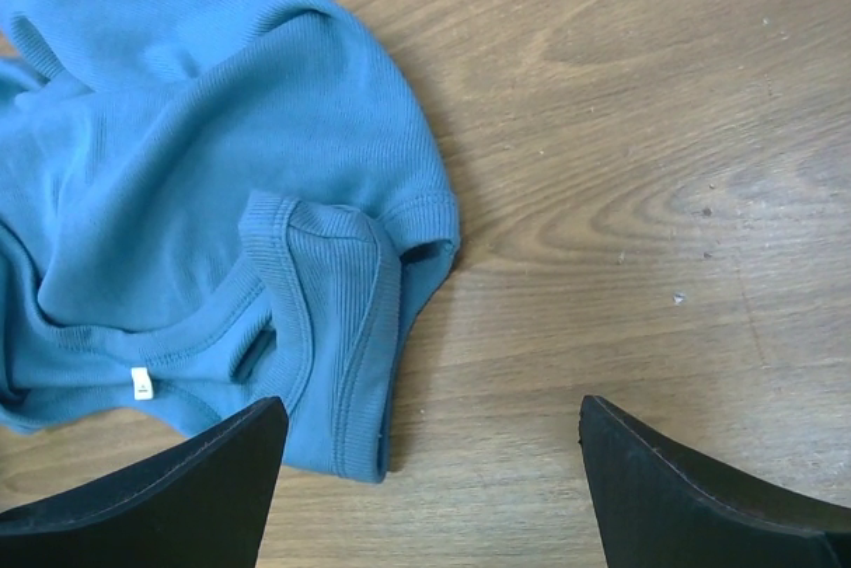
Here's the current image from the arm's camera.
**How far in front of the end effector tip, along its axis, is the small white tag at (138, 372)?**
8.4 cm

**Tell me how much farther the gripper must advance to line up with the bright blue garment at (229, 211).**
12.6 cm

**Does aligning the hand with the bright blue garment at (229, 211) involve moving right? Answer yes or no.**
no

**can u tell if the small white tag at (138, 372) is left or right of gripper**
left

